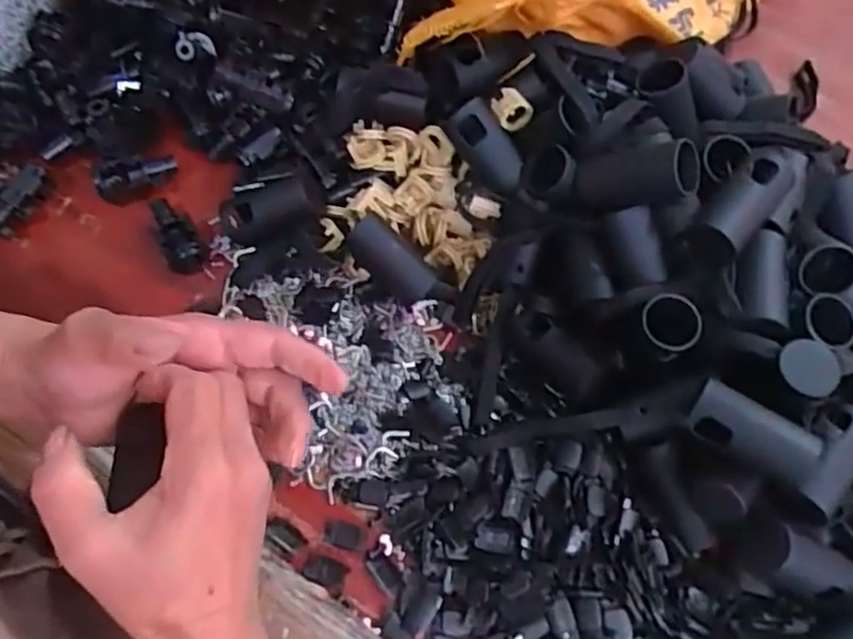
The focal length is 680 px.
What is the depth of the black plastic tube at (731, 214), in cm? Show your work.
Opposite edges: (785, 156), (695, 260)
Real span ≈ 7.6 cm
Span in the image = √((785 − 695)² + (260 − 156)²) = 138 px
Distance = focal length × real span ÷ span in the image = 680 × 7.6 ÷ 138 = 37.4 cm
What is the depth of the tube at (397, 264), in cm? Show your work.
Opposite edges: (353, 226), (427, 295)
Real span ≈ 6.5 cm
Span in the image = √((427 − 353)² + (295 − 226)²) = 101 px
Distance = focal length × real span ÷ span in the image = 680 × 6.5 ÷ 101 = 43.8 cm
